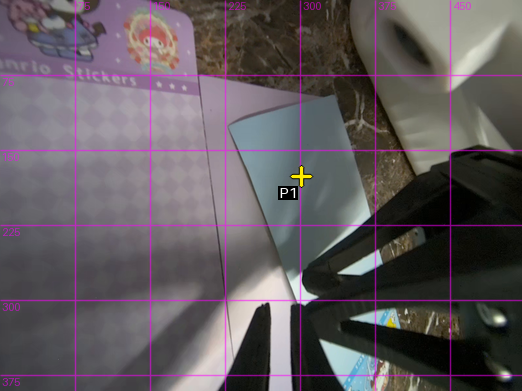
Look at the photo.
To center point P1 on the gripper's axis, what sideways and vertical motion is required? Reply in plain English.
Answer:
Needs 0.016 m to the right and 0.031 m up to point at point P1.
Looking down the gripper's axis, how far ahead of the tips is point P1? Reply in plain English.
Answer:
Still 0.070 m.
